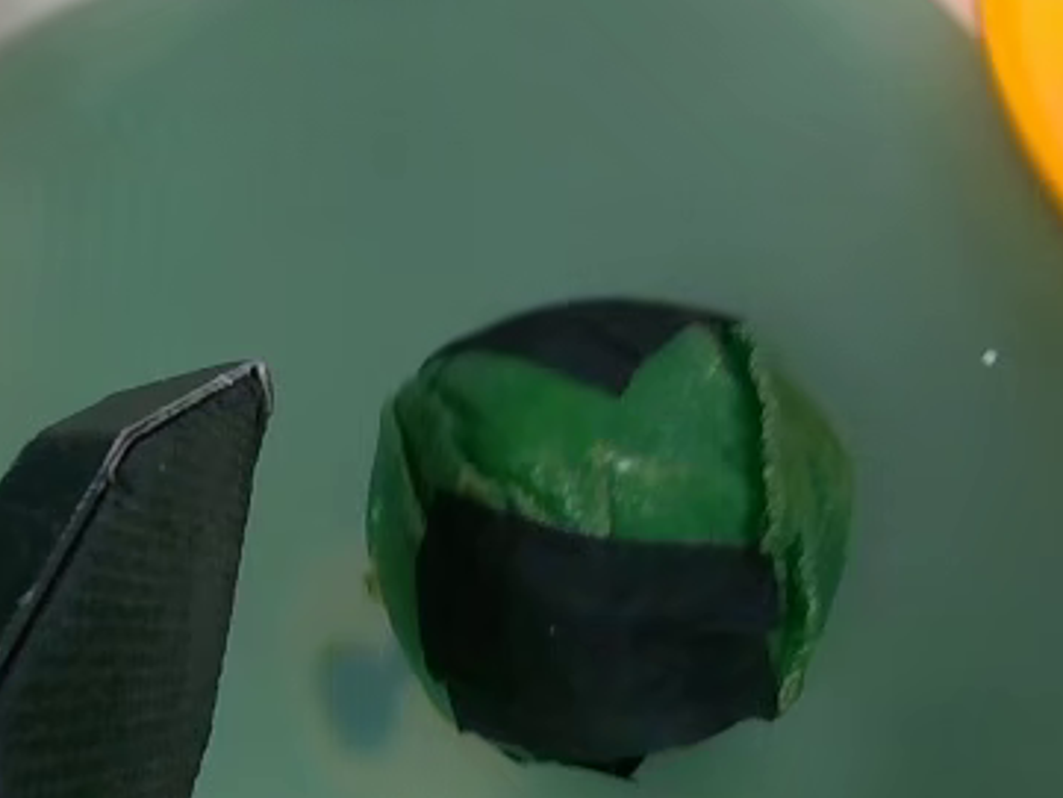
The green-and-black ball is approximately 60 mm in width.
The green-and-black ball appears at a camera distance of 128 mm.
